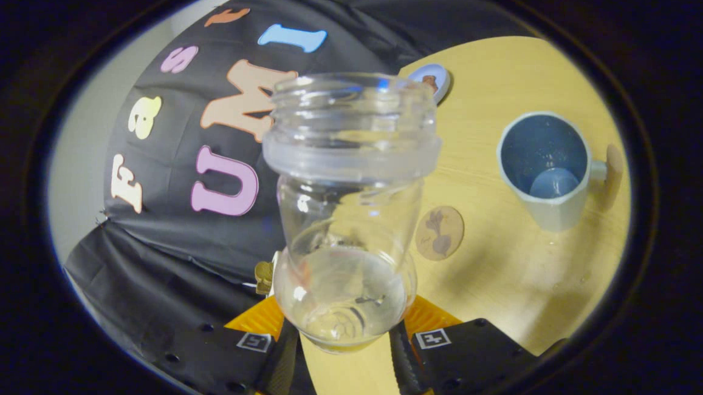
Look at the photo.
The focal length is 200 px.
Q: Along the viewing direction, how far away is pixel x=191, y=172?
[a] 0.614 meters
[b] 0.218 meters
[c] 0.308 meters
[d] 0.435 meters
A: [a] 0.614 meters
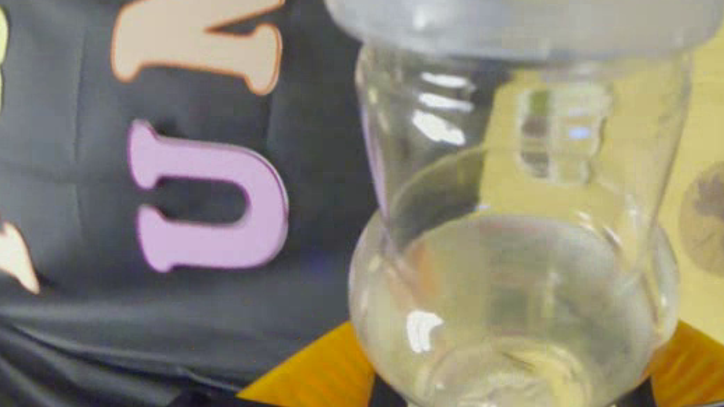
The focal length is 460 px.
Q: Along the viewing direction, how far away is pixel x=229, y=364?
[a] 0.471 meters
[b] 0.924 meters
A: [b] 0.924 meters
